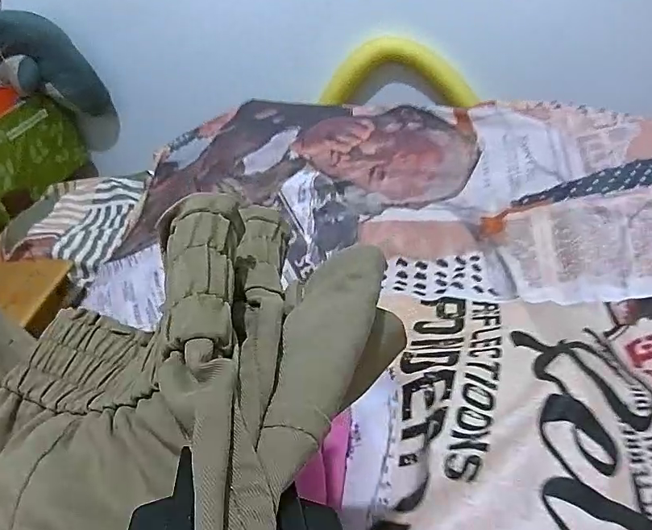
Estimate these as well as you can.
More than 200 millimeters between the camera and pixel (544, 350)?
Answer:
yes
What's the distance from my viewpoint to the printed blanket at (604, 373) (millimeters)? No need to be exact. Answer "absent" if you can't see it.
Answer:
approx. 283 millimeters
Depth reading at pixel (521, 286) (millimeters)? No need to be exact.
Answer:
approx. 416 millimeters
